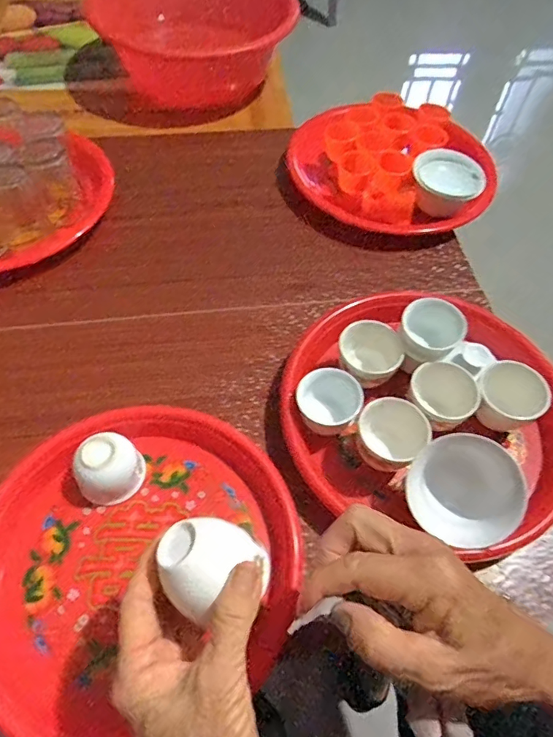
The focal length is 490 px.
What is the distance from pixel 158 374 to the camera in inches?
18.20

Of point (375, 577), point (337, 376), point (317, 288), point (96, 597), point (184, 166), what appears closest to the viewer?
point (375, 577)

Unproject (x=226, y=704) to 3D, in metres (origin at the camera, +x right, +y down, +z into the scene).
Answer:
(-0.023, 0.154, 0.224)

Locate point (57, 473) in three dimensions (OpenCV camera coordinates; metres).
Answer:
(-0.181, 0.087, 0.406)

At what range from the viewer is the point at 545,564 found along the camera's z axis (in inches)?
15.23

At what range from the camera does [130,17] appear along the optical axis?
0.787 metres

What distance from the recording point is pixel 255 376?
478 millimetres

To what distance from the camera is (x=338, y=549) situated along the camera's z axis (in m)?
0.273

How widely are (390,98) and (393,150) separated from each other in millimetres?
122

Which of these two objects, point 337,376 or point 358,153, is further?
point 358,153

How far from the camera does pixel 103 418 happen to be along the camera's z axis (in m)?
0.419

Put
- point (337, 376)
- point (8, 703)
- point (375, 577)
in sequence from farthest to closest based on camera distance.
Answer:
point (337, 376) → point (8, 703) → point (375, 577)

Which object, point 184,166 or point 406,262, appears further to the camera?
point 184,166

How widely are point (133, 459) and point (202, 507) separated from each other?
2.68 inches

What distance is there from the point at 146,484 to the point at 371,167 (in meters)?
0.417

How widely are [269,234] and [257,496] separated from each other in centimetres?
30.5

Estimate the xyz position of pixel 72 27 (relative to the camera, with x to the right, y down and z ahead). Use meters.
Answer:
(-0.347, -0.581, 0.833)

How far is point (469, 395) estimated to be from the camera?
0.424 metres

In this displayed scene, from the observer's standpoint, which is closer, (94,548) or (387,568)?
(387,568)

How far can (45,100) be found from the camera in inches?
30.50

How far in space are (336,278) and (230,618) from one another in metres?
0.379

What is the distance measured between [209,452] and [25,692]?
0.202m

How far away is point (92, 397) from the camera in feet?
1.476
